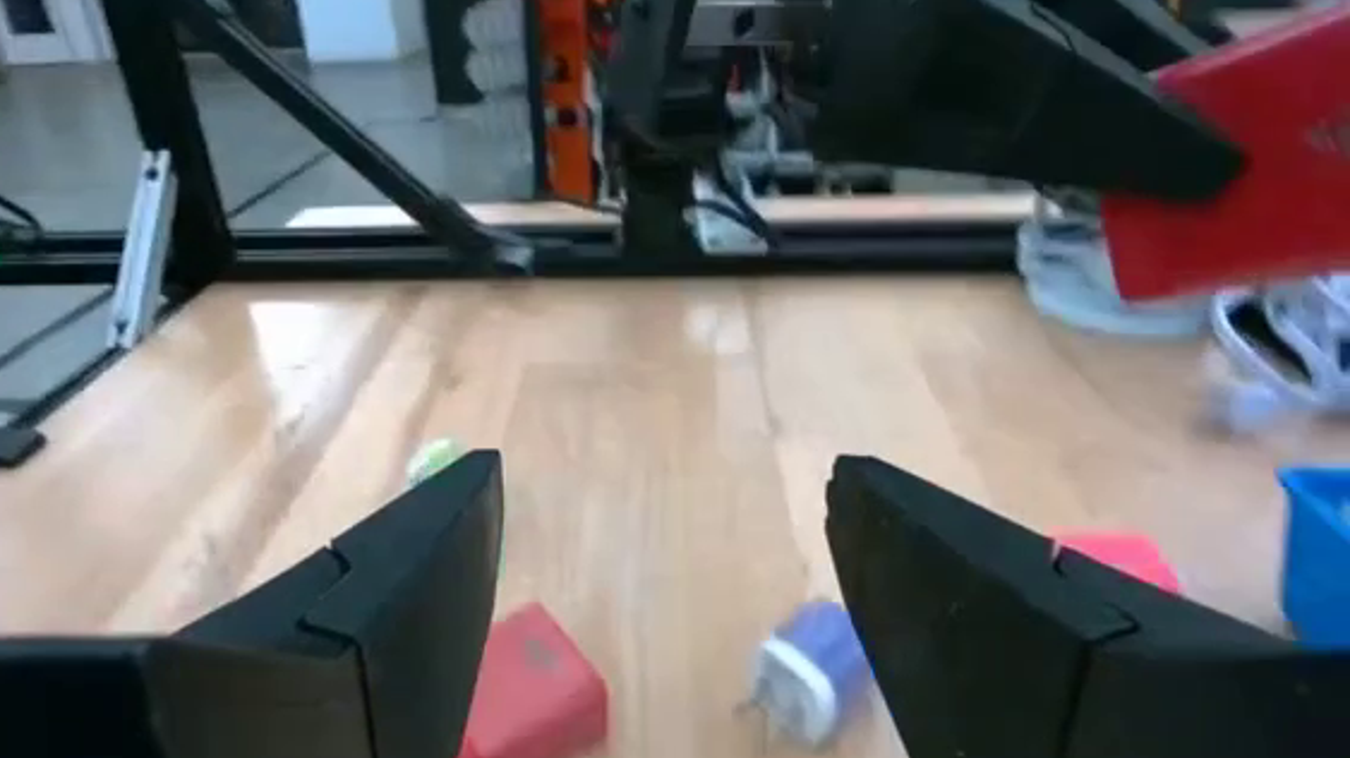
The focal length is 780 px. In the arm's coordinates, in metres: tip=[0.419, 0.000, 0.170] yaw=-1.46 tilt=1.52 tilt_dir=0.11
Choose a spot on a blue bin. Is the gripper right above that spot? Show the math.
Blue bin: at (1315, 574)
Spot straight below the gripper: below the image
Gap right in the image ≈ 0.232 m
Gap up in the image ≈ 0.116 m
Image right, in the arm's axes = (cos(yaw), sin(yaw)) = (cos(-1.46), sin(-1.46)) = (0.111, -0.994)
Image up, in the arm's axes = (-sin(yaw), cos(yaw)) = (0.994, 0.111)
Move = gap right × image right + gap up × image up = 0.232 × (0.111, -0.994) + 0.116 × (0.994, 0.111) = (0.141, -0.218) m
Target = tip + move = (0.419, 0.000) + (0.141, -0.218) = (0.560, -0.218) m
Length of the move = √(0.141² + (-0.218)²) = 0.260 m
Lined up (within 0.02 m)? 0.260 ≥ 0.02, so no
